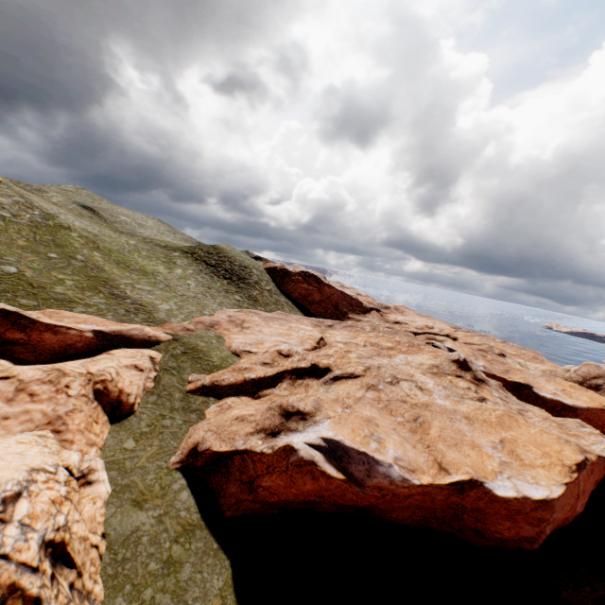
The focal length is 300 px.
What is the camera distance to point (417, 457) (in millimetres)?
20125

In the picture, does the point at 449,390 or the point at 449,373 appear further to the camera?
the point at 449,373

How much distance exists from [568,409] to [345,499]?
40.7 m

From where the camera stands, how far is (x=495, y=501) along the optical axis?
59.0 feet

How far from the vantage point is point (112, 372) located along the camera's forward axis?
21109 mm

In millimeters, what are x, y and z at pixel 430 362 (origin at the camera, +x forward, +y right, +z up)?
(40594, 17189, -8055)

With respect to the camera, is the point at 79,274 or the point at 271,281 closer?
the point at 79,274

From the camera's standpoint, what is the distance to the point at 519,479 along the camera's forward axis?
19.2m

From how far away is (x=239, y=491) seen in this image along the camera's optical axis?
1766 centimetres

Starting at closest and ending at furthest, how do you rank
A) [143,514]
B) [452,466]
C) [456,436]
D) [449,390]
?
[143,514], [452,466], [456,436], [449,390]

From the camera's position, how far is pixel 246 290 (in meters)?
52.0

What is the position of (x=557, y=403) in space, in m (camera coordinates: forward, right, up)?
(41.25, 34.74, -13.73)

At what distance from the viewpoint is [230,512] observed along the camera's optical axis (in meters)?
17.3

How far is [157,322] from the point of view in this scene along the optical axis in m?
31.2

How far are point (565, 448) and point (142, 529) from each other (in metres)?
27.8

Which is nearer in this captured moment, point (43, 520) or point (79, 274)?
point (43, 520)

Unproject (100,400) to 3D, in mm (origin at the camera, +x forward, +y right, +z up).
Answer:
(19750, -13177, -6388)

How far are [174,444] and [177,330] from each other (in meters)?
13.5

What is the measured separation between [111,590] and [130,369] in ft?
44.1

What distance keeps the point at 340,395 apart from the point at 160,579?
14.1 meters

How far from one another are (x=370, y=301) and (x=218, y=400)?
182 ft

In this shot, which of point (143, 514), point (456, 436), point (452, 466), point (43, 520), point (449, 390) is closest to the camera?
point (43, 520)

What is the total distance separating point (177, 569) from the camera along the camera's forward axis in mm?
14234
